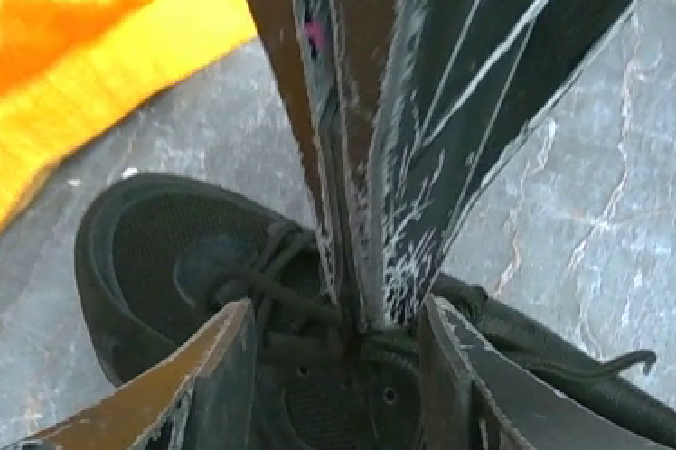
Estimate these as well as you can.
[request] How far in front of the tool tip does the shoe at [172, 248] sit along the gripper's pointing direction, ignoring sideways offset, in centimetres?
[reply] Approx. 7.4 cm.
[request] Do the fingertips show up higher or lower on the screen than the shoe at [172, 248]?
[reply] In the shot, the fingertips appear lower than the shoe at [172, 248].
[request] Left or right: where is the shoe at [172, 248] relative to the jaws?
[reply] For the shoe at [172, 248], it's left.
